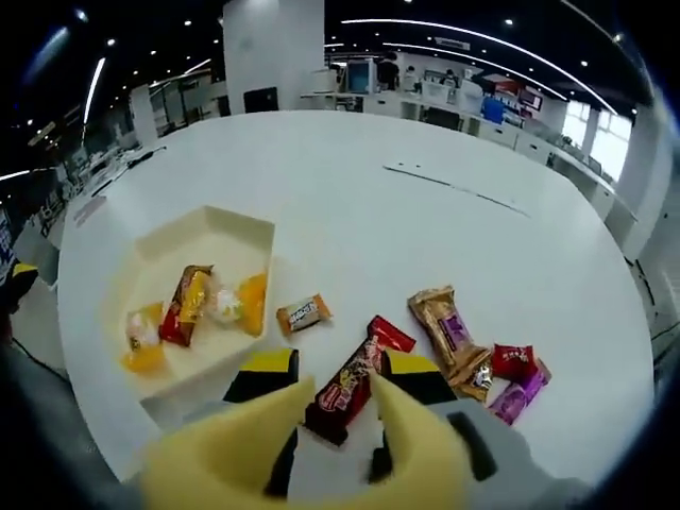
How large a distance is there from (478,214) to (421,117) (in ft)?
9.759

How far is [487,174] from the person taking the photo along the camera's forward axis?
0.392 meters

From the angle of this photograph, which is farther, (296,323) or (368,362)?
(296,323)

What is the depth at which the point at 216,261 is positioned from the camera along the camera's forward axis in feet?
0.674

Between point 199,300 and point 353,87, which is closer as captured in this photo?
point 199,300

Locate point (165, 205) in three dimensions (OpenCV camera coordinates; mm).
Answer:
(-312, -95, 317)

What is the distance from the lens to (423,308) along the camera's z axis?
0.162m

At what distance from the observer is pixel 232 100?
2.346m

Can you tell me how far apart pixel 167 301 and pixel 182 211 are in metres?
0.187

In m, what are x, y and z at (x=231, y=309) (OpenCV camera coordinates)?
(-0.078, 0.039, 0.153)

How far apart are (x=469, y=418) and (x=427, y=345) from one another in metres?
0.107

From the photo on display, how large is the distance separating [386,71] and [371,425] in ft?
14.816

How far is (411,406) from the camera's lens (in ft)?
0.205

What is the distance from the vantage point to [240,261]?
0.668 feet

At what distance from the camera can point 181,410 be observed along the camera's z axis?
10.9 centimetres

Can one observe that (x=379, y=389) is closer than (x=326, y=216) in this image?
Yes

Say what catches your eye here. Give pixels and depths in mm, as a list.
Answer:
- red wrapped snack bar (358, 378): 125 mm

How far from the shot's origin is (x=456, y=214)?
27.5 centimetres
